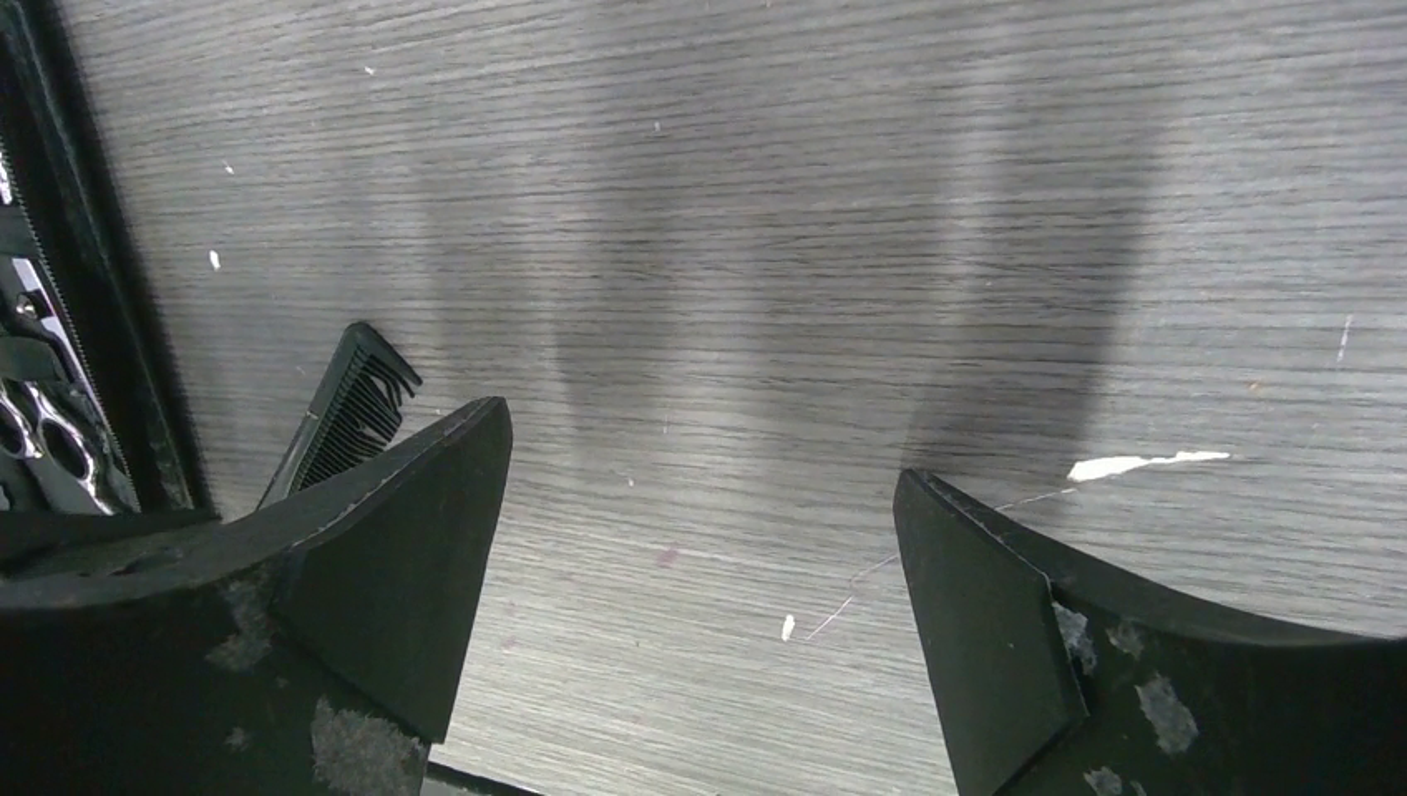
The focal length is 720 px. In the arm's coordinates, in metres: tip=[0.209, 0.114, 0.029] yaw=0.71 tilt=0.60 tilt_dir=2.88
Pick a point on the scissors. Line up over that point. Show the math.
Scissors: at (45, 438)
Where the gripper would land: (725, 442)
Offset right in the picture ≈ -0.246 m
Offset up in the picture ≈ -0.036 m
Picture right, in the arm's axes = (cos(yaw), sin(yaw)) = (cos(0.71), sin(0.71)) = (0.758, 0.652)
Picture up, in the arm's axes = (-sin(yaw), cos(yaw)) = (-0.652, 0.758)
Move = offset right × picture right + offset up × picture up = -0.246 × (0.758, 0.652) + (-0.036) × (-0.652, 0.758) = (-0.163, -0.188) m
Target = tip + move = (0.209, 0.114) + (-0.163, -0.188) = (0.046, -0.074) m
Length of the move = √((-0.163)² + (-0.188)²) = 0.249 m
Lined up already (within 0.02 m)? 0.249 ≥ 0.02, so no
